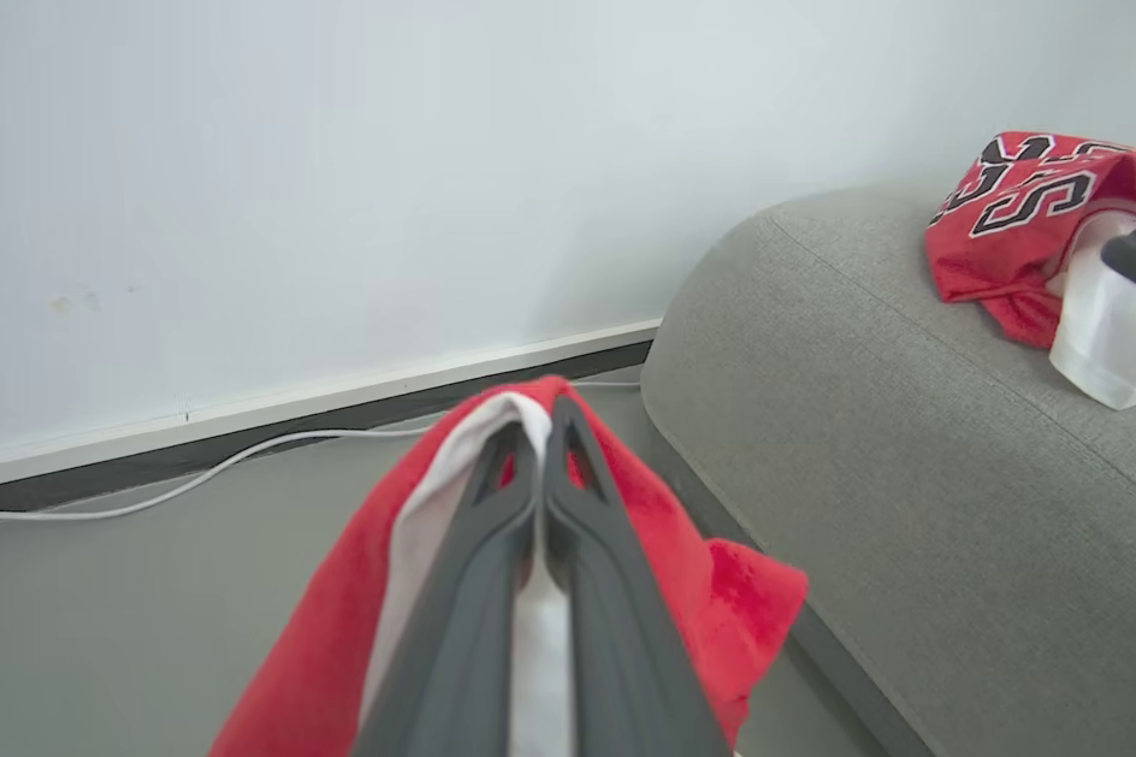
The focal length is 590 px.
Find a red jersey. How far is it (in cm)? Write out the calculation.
Pixel: (1043, 203)
Endpoints: (1084, 393), (1123, 146)
Span in the image = sqrt((1123 - 1084)^2 + (393 - 146)^2) = 250 px
Real span ≈ 12.4 cm
Depth = focal length * real span / span in the image = 590 * 12.4 / 250 = 29.3 cm
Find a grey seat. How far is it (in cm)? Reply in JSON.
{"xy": [954, 474], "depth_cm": 32.4}
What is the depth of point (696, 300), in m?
0.480
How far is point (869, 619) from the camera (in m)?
0.377
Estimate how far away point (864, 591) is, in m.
0.376
